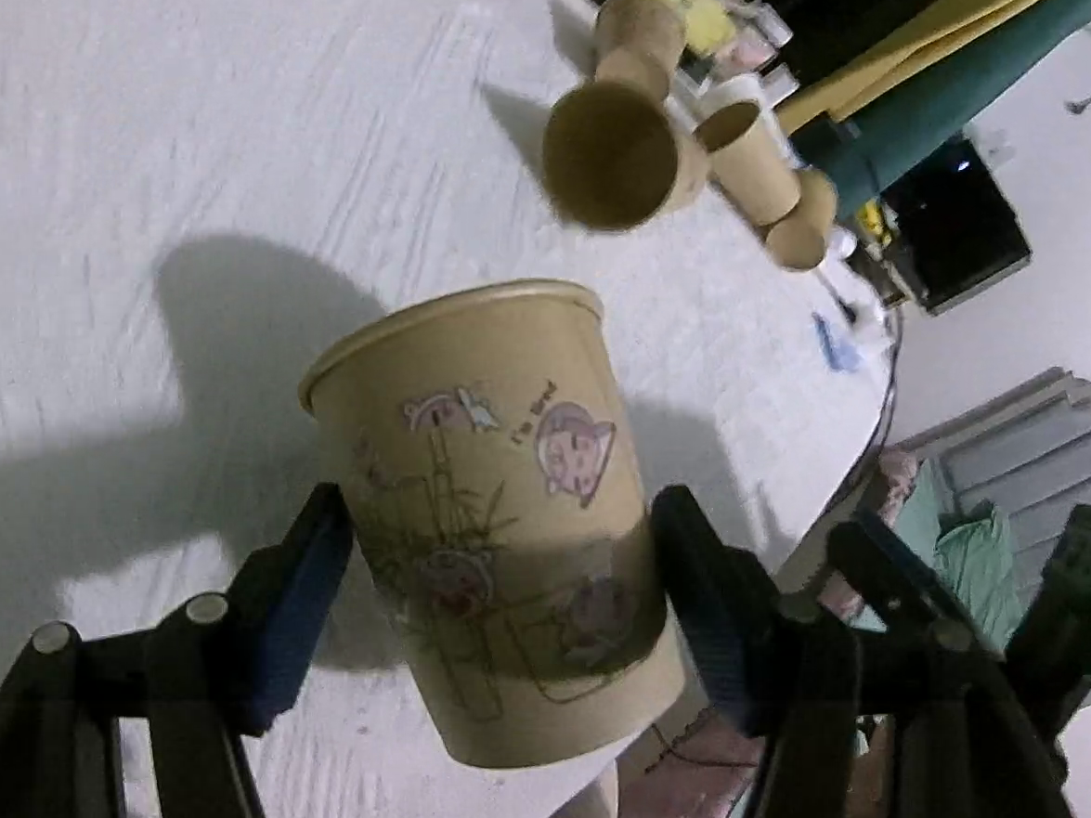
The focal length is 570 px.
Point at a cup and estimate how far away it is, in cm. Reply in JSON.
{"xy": [471, 415], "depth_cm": 9.2}
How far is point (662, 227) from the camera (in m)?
0.335
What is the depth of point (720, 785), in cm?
52.9
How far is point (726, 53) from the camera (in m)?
0.580
